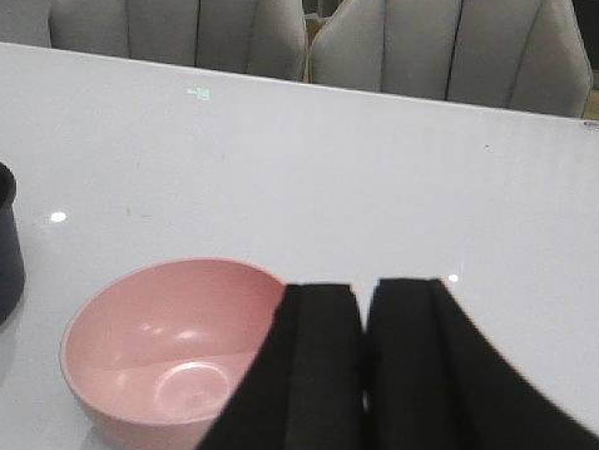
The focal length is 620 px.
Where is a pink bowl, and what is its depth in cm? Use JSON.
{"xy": [159, 349], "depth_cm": 39.2}
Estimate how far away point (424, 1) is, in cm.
113.3
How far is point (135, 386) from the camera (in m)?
0.367
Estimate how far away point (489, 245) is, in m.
0.559
